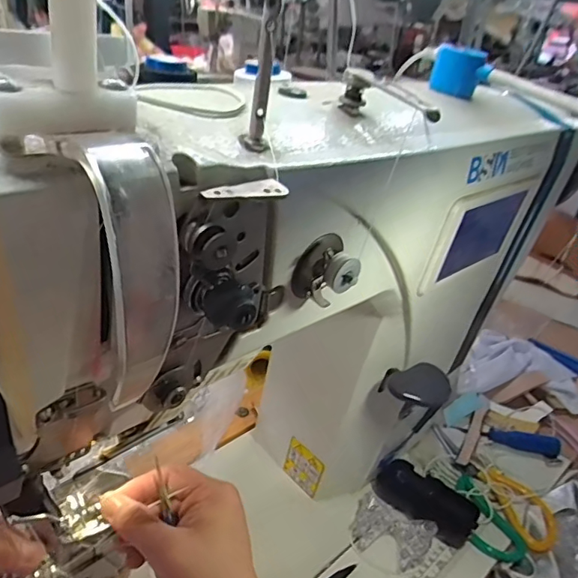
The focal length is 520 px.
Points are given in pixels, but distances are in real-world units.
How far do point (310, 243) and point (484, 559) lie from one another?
431 mm

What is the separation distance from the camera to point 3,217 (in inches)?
6.50

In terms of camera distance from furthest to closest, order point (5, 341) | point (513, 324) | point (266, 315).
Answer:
1. point (513, 324)
2. point (266, 315)
3. point (5, 341)

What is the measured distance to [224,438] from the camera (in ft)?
1.965

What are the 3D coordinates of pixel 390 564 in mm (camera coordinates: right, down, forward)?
(102, 275, 503)

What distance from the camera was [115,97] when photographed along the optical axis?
181mm

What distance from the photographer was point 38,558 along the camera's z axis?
0.928ft

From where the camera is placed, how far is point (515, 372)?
0.755 meters

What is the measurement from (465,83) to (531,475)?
47.7 centimetres

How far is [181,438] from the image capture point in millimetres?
595

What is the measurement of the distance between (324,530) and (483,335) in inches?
15.48

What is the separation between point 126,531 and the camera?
295mm

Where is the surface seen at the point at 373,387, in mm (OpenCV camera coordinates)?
(79, 93, 479)

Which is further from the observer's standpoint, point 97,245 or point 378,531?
point 378,531

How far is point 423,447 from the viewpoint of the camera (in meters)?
0.640

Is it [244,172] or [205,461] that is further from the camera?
[205,461]

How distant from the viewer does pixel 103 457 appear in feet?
0.953

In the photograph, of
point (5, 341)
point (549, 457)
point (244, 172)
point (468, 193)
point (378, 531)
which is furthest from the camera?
point (549, 457)

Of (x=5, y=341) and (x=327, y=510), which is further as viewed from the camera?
(x=327, y=510)

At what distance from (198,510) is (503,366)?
57.2cm

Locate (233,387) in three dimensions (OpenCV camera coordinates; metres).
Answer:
(-0.072, 0.127, 0.663)

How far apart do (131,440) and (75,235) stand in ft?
0.510

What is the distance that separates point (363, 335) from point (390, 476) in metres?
0.234
